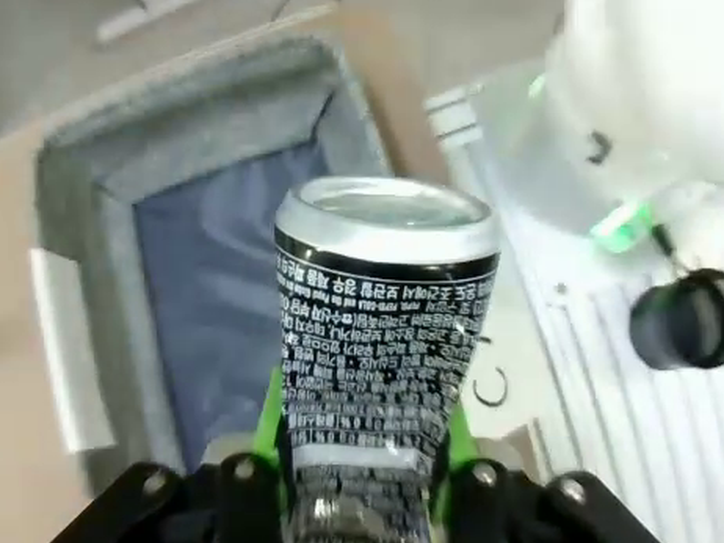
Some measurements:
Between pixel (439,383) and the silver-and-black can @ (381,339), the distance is 1.7 cm.
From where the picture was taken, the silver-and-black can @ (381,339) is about 10.5 cm away.
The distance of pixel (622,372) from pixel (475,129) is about 24.0 cm.
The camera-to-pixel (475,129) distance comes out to 47.9 cm.
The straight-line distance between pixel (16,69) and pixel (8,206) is 120.0 cm.
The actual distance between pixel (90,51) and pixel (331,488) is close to 151.8 cm.
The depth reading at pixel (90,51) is 130.3 cm.
